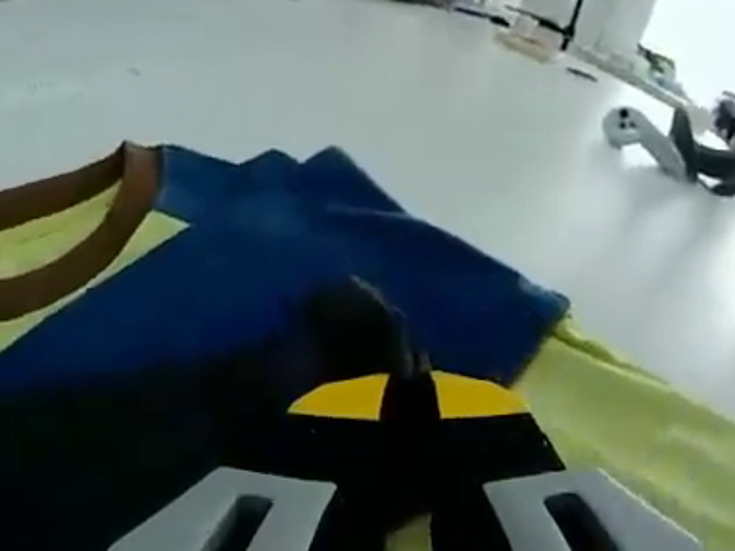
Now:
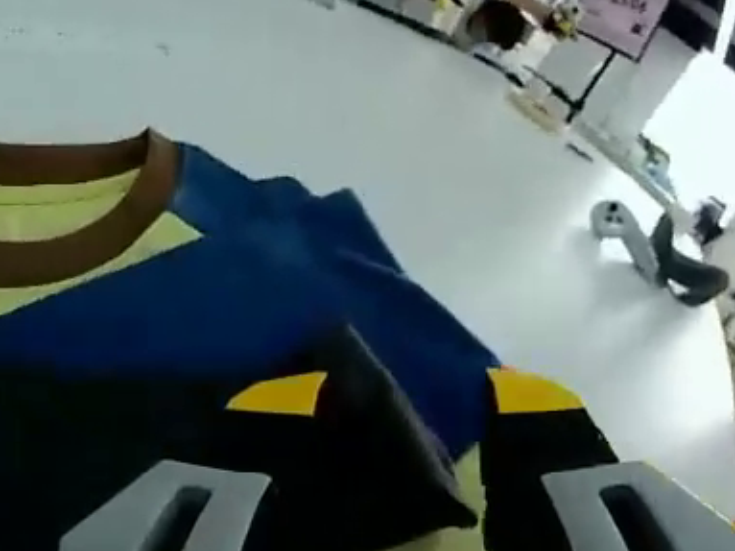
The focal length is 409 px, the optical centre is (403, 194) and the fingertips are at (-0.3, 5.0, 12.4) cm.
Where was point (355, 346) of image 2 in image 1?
[367, 296]
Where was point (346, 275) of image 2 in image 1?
[345, 228]
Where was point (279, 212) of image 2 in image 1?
[262, 184]
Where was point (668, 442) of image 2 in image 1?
[732, 342]
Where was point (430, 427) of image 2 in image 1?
[464, 367]
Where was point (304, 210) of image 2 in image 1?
[293, 179]
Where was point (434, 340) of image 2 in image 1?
[452, 274]
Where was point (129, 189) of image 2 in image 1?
[113, 202]
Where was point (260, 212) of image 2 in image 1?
[244, 189]
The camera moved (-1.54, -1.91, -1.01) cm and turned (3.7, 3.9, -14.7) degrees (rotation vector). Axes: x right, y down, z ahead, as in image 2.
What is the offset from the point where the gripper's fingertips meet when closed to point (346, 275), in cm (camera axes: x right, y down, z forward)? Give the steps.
In image 1: (345, 228)
Lens distortion: small
With the camera's turn undone = (345, 228) rotated by (-3.7, -3.9, 14.7) degrees = (306, 235)
Shift in x = 306 - 346 = -40 px
Pixels from centre = 306 - 403 = -97 px
Depth = (focal length · move right - pixels from centre · move ahead) / shift = (409 · (-1.54) - (-97) · (-1.01)) / (-40) = (-629.86 - 97.97) / (-40) = -727.83 / (-40) = 18.2 cm
Right of the camera = (x - centre x) · depth / focal length = (346 - 403) · 18.2 / 409 = -2.5 cm
Down from the camera = (y - centre y) · depth / focal length = (275 - 194) · 18.2 / 409 = 3.6 cm
From the fingertips = (right, down, depth) - fingertips = (-2.5, 3.6, 18.2) - (-0.3, 5.0, 12.4) = (-2.2, -1.4, 5.8) cm
Between the fingers? no
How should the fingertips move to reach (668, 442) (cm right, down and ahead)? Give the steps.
In image 1: (732, 342)
Lens distortion: too large to triangulate
Estimated depth ≈ 21.3 cm
Right of the camera ≈ 19.7 cm
Down from the camera ≈ 18.4 cm
From the fingertips = (right, down, depth) - fingertips = (19.7, 18.4, 21.3) - (-0.3, 5.0, 12.4) = (20.0, 13.4, 8.9) cm
Between the fingers? no
